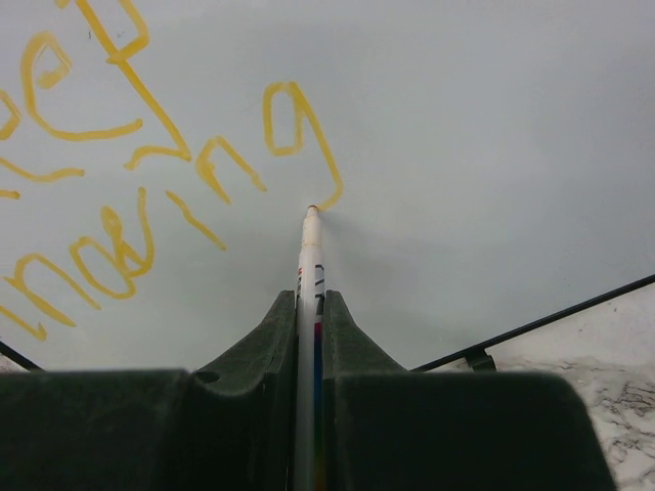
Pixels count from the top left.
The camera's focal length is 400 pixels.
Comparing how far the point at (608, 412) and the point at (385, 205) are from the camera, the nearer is the point at (385, 205).
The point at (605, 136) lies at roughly 6.7 inches from the camera.
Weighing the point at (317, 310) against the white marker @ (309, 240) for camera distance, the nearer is the point at (317, 310).
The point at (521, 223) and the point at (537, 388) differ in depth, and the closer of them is the point at (537, 388).
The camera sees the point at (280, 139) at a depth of 6.3 inches.
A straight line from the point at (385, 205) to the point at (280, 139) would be 2.1 inches long.
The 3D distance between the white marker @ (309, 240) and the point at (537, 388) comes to 5.1 inches.
